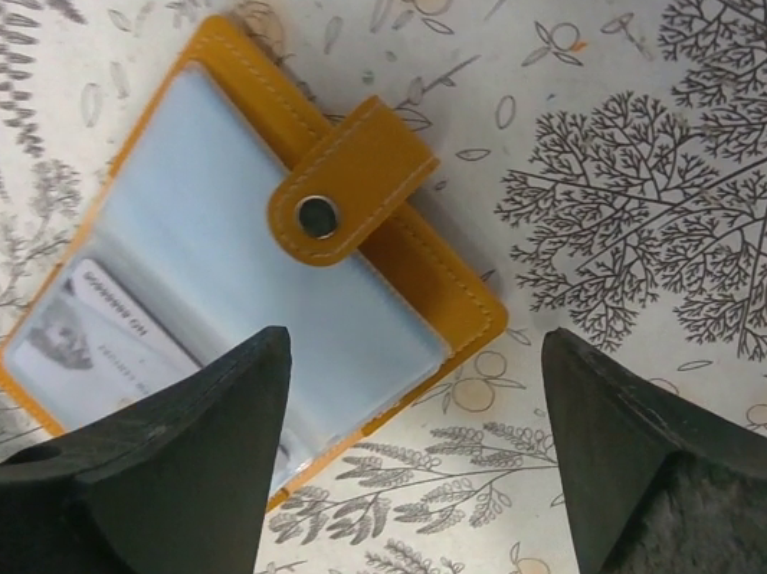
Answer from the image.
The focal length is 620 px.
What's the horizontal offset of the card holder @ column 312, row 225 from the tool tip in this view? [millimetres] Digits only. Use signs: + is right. -22
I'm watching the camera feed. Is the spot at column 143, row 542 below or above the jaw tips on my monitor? below
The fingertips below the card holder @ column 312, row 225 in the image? yes
